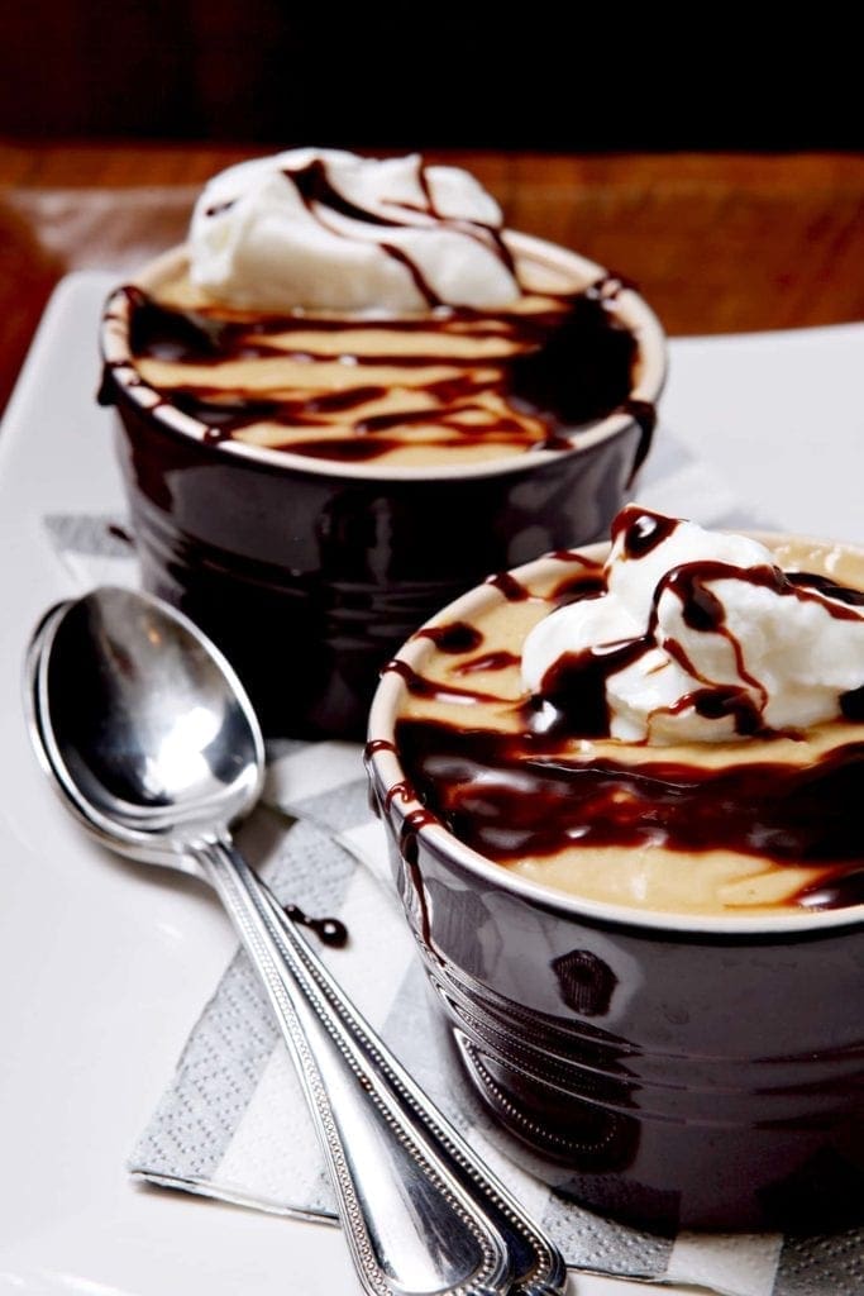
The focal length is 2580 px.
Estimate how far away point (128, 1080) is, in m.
0.367
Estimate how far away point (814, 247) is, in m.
0.574
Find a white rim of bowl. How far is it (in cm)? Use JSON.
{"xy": [321, 467], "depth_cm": 40.6}
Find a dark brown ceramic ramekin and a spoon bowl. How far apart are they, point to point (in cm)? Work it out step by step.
Dark brown ceramic ramekin: at (349, 528), depth ≈ 41.2 cm
Spoon bowl: at (143, 723), depth ≈ 41.8 cm
Difference in the image plane ≈ 4.6 cm
Depth difference = 41.8 − 41.2 = 0.6 cm
Total distance = √(difference in the image plane² + depth difference²) = √(4.6² + 0.6²) = 4.6 cm
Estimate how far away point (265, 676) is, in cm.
43.7
